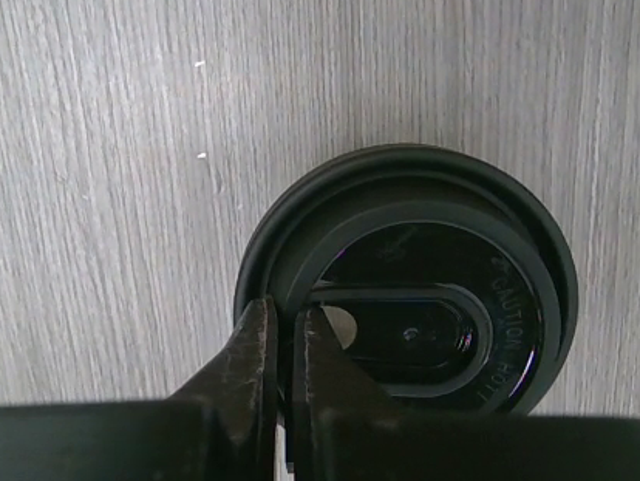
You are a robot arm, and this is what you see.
[request] Based on this photo, what's the distance between the point at <37, 211> and the point at <534, 246>? I need it in m. Leave out the unit.
[reply] 0.190
[request] So how far away from us is the point at <37, 211> in this picture? I need it in m. Leave out the unit.
[reply] 0.239
[request] what depth is the point at <263, 283> at
I need it in m. Leave out the unit.
[reply] 0.151
[request] Report the point-to-point distance between the point at <588, 167> and the point at <272, 166>. I need it in m. Leave out the unit.
[reply] 0.128
[request] From the camera, how far is the point at <524, 382>? I need it in m. Leave out the unit.
[reply] 0.153
[request] Which is nearer in depth, the point at <534, 246> or the point at <272, 166>?
[reply] point at <534, 246>
